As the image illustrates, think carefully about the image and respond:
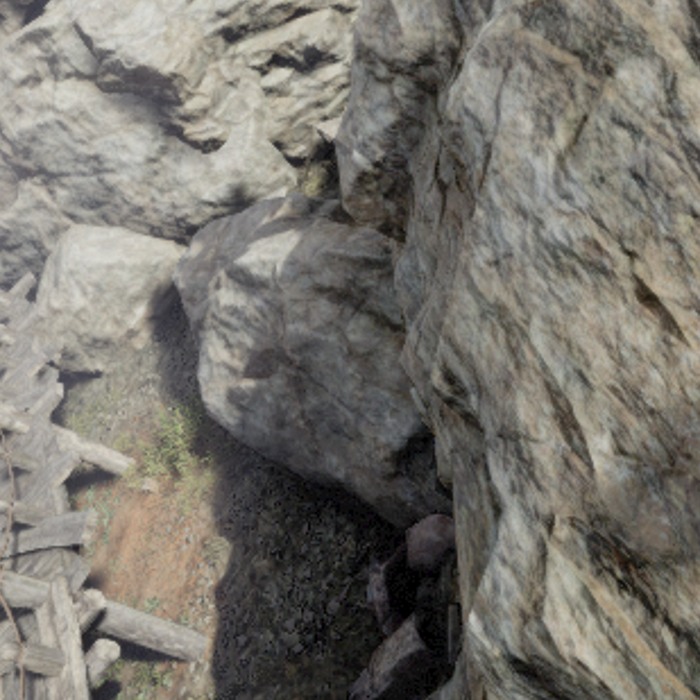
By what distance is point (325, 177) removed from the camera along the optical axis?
15.4m

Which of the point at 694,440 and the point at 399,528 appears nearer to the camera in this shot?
the point at 694,440

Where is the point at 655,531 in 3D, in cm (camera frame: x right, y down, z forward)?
(85, 50, 196)

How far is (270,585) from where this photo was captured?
10.9 metres

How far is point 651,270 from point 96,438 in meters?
15.9

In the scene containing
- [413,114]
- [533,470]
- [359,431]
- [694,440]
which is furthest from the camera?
[359,431]

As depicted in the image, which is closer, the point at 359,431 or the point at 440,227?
the point at 440,227

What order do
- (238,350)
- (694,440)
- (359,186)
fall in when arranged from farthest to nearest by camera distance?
1. (238,350)
2. (359,186)
3. (694,440)

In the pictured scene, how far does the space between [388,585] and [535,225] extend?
674 cm

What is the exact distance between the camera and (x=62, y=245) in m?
17.3

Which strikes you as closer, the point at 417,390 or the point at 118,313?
the point at 417,390

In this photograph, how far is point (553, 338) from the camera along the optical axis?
2.34m

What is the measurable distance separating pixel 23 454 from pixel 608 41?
12.1m

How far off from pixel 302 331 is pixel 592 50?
7112 millimetres

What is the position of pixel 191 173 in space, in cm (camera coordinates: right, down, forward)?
(-338, -385, 1586)

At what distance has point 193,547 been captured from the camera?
12.5m

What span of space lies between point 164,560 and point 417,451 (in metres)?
6.23

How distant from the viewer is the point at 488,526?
9.20ft

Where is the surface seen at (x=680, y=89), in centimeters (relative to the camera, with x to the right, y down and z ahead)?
(96, -76, 202)

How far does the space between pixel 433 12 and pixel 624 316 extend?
2.60 metres

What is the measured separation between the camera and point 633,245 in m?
2.11

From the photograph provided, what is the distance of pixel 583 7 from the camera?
2414mm

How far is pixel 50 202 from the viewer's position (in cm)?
1770
